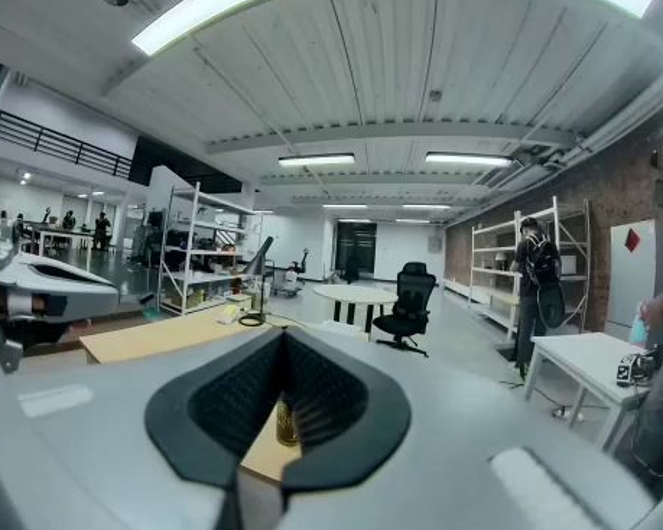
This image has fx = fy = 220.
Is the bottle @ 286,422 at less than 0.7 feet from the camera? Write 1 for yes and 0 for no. 0
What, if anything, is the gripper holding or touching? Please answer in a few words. It does not appear to be holding anything.
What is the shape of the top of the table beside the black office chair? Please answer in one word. Round
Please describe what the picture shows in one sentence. The picture shows a wide-angle view over a gripper into a spacious workshop or office with desks, a black office chair, white shelving units, a brick wall and a person wearing a backpack.
